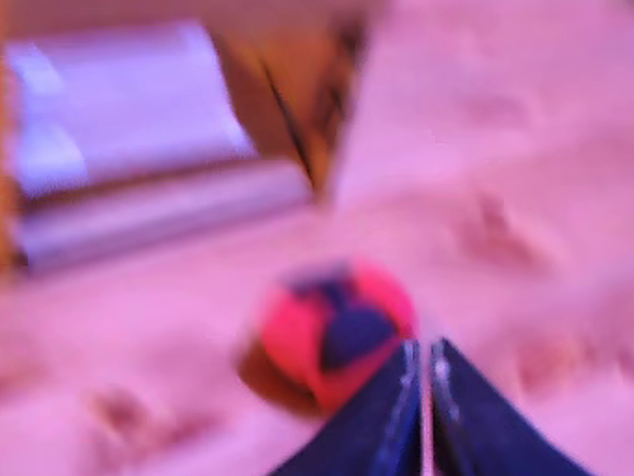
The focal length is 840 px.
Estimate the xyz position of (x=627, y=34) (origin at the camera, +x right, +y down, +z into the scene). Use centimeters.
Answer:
(21.9, -14.4, 57.1)

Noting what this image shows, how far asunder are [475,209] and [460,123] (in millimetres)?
71

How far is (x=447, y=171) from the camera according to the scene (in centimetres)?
41.1

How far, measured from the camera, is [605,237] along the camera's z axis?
0.396m

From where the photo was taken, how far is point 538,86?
491 millimetres

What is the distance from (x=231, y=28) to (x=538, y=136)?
20.3cm

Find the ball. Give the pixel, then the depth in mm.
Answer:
[333, 328], 318 mm

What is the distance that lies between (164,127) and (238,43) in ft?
0.192

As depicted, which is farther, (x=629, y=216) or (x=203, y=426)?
(x=629, y=216)

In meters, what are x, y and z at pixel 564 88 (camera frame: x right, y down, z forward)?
(0.150, -0.091, 0.495)

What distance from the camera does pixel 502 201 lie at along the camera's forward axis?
0.401m

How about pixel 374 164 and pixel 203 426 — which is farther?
pixel 374 164

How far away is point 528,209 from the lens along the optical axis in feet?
1.318

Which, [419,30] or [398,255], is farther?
[419,30]

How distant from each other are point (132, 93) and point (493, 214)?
0.569 ft

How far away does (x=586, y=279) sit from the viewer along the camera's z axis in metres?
0.370

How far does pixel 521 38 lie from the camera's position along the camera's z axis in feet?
1.754

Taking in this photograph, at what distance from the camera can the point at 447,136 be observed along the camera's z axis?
434 mm
